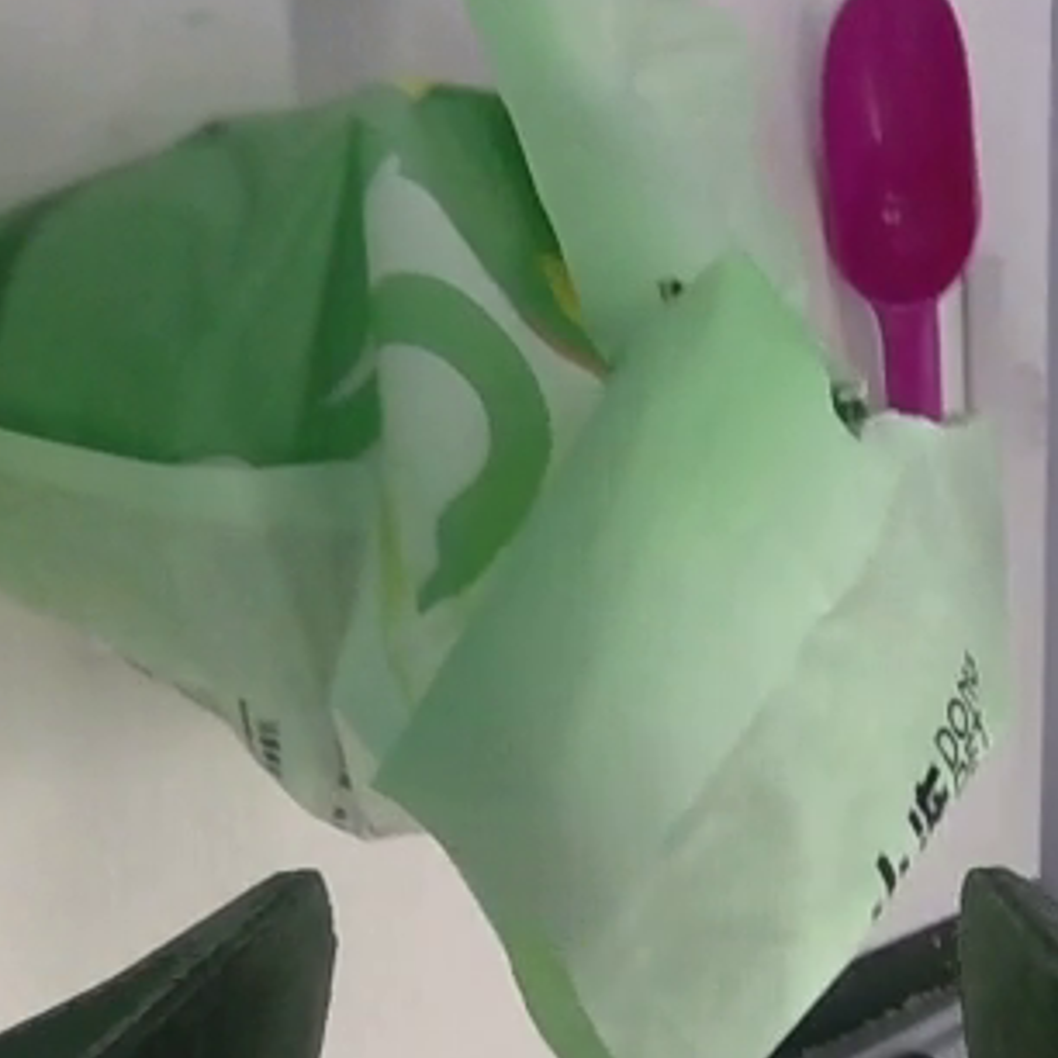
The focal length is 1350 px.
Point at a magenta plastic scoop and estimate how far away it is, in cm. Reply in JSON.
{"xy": [900, 181], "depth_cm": 52.4}
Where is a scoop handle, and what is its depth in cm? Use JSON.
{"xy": [907, 326], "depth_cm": 53.9}
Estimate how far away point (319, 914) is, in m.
0.147
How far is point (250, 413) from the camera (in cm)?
23.2
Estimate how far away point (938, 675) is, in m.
0.216
